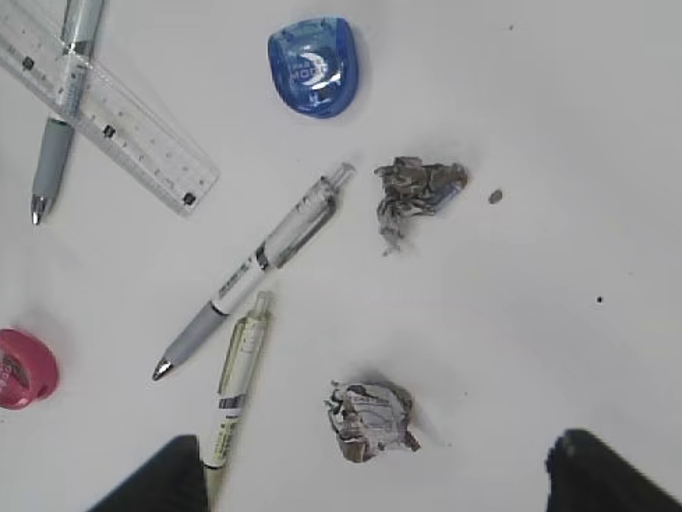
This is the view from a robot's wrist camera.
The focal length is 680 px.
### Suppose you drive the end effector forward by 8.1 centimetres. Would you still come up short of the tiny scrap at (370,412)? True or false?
true

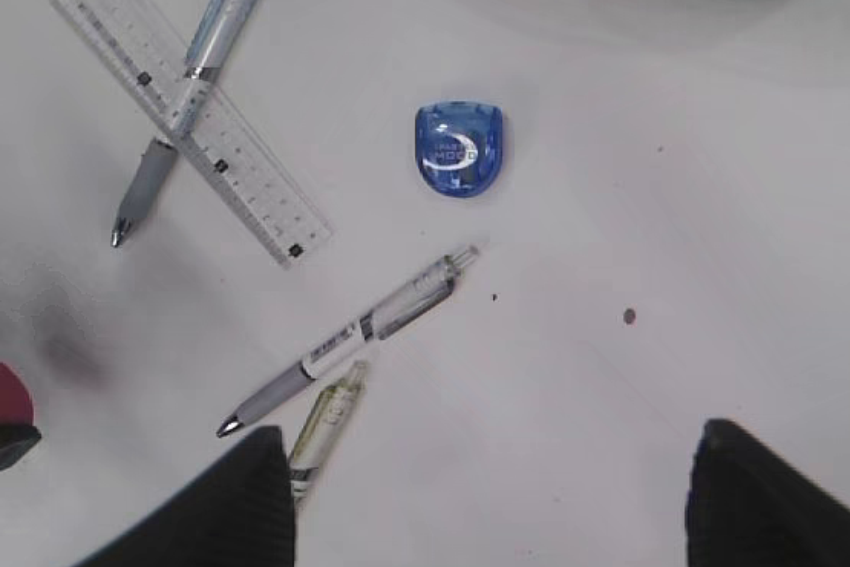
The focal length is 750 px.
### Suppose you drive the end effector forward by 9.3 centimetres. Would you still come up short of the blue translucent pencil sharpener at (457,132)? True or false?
true

